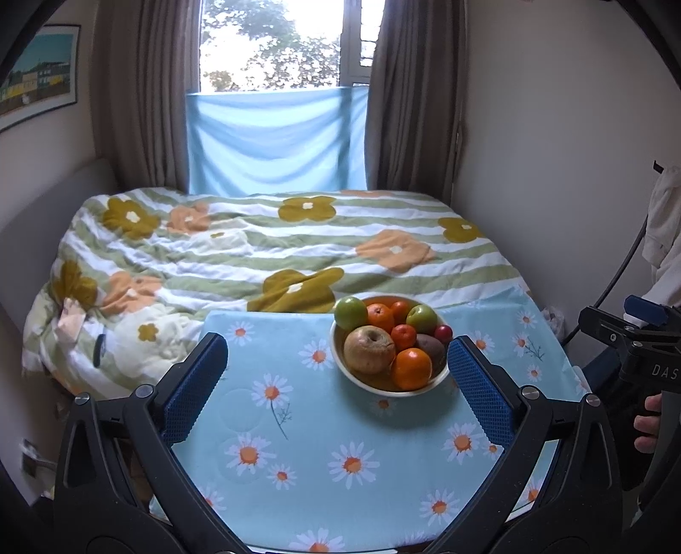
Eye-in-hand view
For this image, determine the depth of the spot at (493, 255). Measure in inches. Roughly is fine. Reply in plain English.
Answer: The spot at (493, 255) is at a depth of 35 in.
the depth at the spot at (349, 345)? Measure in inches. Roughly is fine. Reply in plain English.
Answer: From where the picture was taken, the spot at (349, 345) is about 14 in away.
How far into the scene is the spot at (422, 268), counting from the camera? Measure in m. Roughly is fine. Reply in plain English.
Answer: The distance from the camera to the spot at (422, 268) is 0.88 m.
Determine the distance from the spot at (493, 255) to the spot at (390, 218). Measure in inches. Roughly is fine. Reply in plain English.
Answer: The real-world distance between the spot at (493, 255) and the spot at (390, 218) is approximately 19 in.
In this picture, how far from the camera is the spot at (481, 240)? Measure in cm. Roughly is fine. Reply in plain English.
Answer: The range from the camera to the spot at (481, 240) is 99 cm.
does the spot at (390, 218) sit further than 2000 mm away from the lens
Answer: No.
